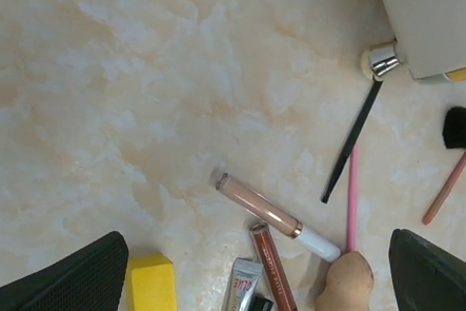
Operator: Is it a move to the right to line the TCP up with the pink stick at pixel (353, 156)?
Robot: Yes
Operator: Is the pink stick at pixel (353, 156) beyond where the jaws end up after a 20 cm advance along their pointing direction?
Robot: No
